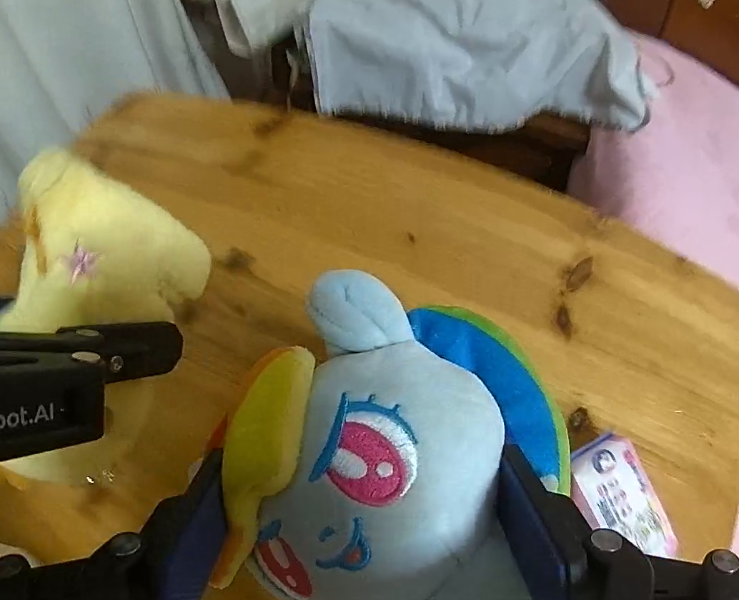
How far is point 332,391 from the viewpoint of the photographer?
0.109 m

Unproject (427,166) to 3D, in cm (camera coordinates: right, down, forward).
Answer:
(4.4, -10.2, 32.2)

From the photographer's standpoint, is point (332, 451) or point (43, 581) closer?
point (43, 581)

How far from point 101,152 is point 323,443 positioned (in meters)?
0.388

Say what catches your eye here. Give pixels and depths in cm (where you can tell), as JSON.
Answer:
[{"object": "table", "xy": [432, 234], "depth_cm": 29.0}, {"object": "light blue pony plush", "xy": [404, 463], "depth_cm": 9.6}, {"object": "yellow plush", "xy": [103, 256]}]

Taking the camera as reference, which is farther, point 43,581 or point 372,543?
point 372,543

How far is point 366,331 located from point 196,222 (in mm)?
226

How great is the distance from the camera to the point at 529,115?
575 mm

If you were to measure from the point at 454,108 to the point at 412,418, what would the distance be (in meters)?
0.601

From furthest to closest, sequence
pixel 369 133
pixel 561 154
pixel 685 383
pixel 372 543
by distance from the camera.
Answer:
1. pixel 561 154
2. pixel 369 133
3. pixel 685 383
4. pixel 372 543

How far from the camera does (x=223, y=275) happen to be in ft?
0.904

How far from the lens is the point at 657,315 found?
0.260 meters

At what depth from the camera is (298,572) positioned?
0.096 metres

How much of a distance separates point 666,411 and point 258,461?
255mm

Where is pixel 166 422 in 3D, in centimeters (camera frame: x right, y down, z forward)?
(-11.9, 7.1, 23.1)

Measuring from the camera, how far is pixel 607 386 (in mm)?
237

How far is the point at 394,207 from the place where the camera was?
30.2 centimetres

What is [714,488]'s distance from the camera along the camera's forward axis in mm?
200
